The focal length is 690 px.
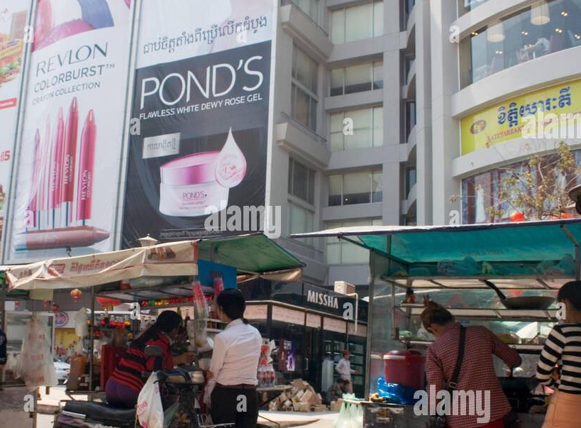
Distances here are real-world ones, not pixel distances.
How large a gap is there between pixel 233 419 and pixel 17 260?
100.0 feet

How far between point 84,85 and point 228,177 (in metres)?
10.0

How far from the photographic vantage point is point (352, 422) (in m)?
5.87

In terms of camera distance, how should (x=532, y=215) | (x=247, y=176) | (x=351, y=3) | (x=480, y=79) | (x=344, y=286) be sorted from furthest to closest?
(x=351, y=3) → (x=247, y=176) → (x=480, y=79) → (x=532, y=215) → (x=344, y=286)

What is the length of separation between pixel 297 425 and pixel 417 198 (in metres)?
14.2

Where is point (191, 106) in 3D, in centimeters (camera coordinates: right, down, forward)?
(-437, -472, 3016)

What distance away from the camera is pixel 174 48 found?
31.4 meters

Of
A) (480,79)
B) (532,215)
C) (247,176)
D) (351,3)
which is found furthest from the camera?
(351,3)

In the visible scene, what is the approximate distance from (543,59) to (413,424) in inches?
742

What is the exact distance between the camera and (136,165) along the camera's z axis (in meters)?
30.9

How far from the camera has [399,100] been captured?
105 ft

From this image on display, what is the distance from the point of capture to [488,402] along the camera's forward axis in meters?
4.89

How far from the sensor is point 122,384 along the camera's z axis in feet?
20.2

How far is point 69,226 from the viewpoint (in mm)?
32292

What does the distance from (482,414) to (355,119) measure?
28715 mm

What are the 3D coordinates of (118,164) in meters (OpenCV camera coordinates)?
(-7.92, -2.29, 31.33)

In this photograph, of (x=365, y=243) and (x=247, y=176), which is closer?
(x=365, y=243)

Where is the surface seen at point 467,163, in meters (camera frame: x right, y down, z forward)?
(5.94, -1.68, 23.76)

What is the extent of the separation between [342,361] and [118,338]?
52.5 feet

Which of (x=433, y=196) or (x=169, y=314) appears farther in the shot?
(x=433, y=196)

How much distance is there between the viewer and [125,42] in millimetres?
32886

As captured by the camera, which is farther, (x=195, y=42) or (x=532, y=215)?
(x=195, y=42)

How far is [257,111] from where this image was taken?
28.9 meters
